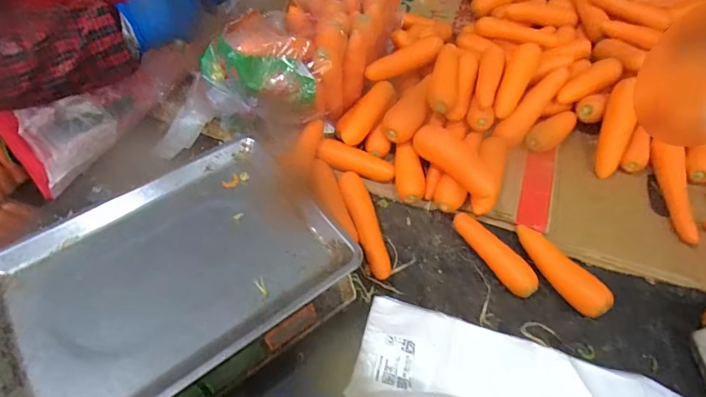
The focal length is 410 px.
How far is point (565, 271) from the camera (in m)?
0.503
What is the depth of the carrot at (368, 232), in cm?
55.7
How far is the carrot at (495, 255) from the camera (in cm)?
54.2
